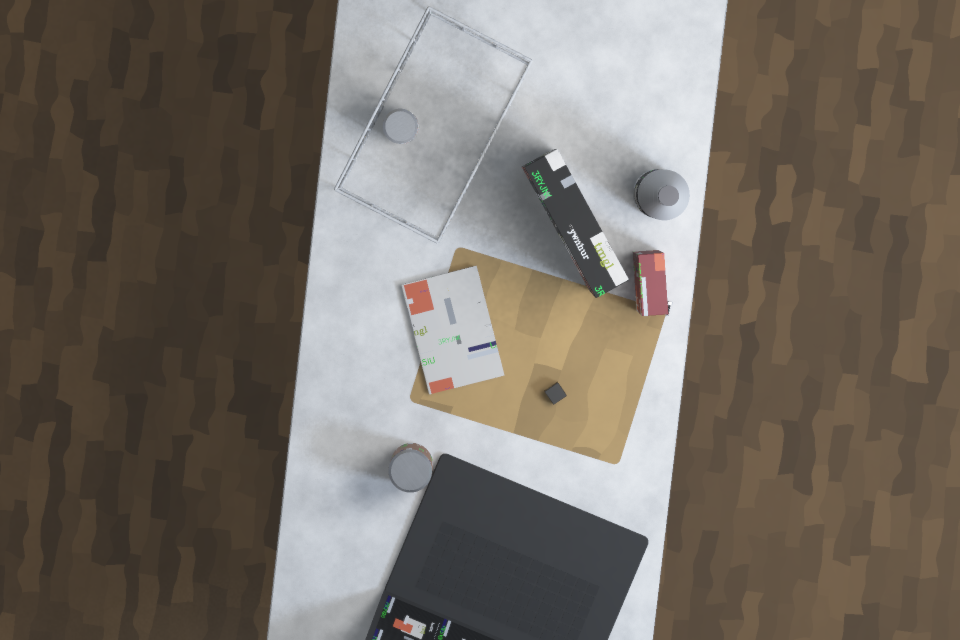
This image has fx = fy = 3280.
Q: Tell me the distance between the camera and the laptop at pixel (504, 565).
A: From the viewpoint of this photo, the laptop at pixel (504, 565) is 5.1 metres away.
Q: If I drew a straight line from the book at pixel (452, 330) to the bottle at pixel (661, 194), how long would it be?
A: The distance from the book at pixel (452, 330) to the bottle at pixel (661, 194) is 0.5 metres.
Q: Work out how far the book at pixel (452, 330) is from the camera's viewpoint.
A: Along the camera's viewing axis, the book at pixel (452, 330) is 5.1 metres out.
Q: What depth would a depth sensor at the camera report for the box at pixel (650, 282)?
A: The depth of the box at pixel (650, 282) is 4.9 metres.
Q: How far away from the viewer does the bottle at pixel (661, 194) sit?
A: The estimated depth of the bottle at pixel (661, 194) from the camera is 4.8 metres.
Q: Estimate the camera's range to pixel (388, 310).
A: The estimated depth of pixel (388, 310) from the camera is 5.1 metres.
